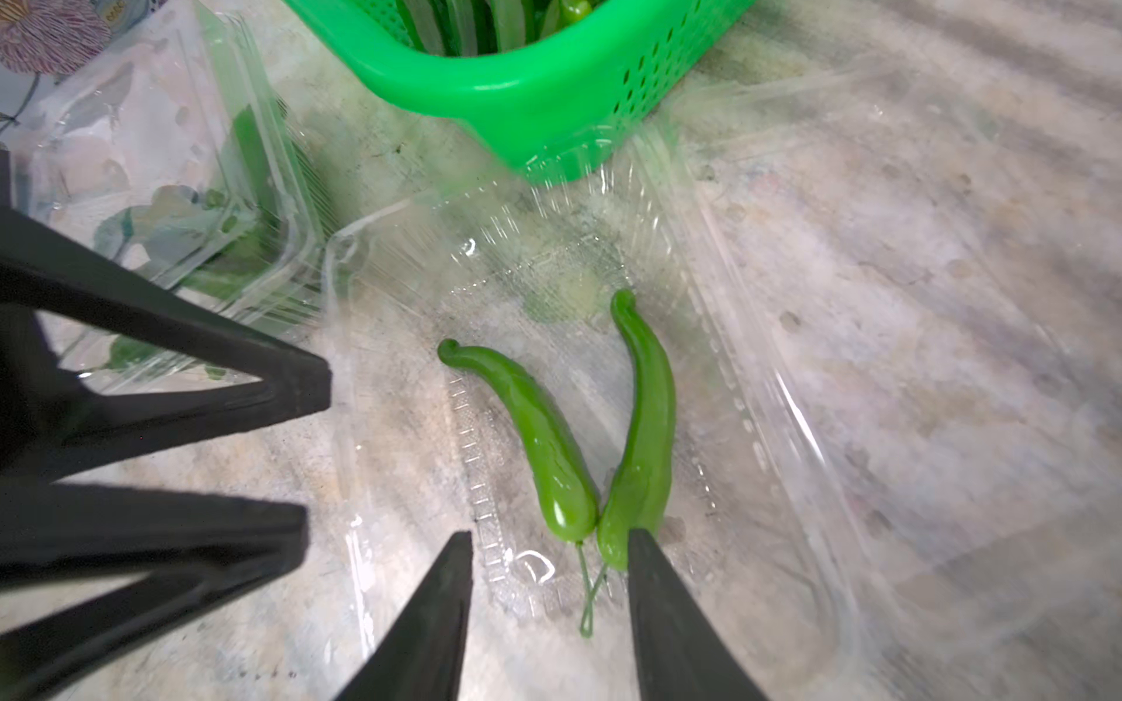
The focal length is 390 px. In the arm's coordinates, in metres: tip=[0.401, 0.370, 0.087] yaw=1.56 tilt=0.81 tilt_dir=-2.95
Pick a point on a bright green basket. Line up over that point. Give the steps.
Bright green basket: at (515, 92)
Going straight down, the gripper lands at: (569, 541)
Offset right in the picture ≈ -0.003 m
Offset up in the picture ≈ 0.106 m
Picture right, in the arm's axes = (cos(yaw), sin(yaw)) = (cos(1.56), sin(1.56)) = (0.011, 1.000)
Picture up, in the arm's axes = (-sin(yaw), cos(yaw)) = (-1.000, 0.011)
Move = offset right × picture right + offset up × picture up = -0.003 × (0.011, 1.000) + 0.106 × (-1.000, 0.011) = (-0.106, -0.002) m
New position = tip + move = (0.401, 0.370) + (-0.106, -0.002) = (0.295, 0.368) m
Length of the move = √((-0.106)² + (-0.002)²) = 0.106 m
Lined up before moving (within 0.02 m)? 0.106 ≥ 0.02, so no
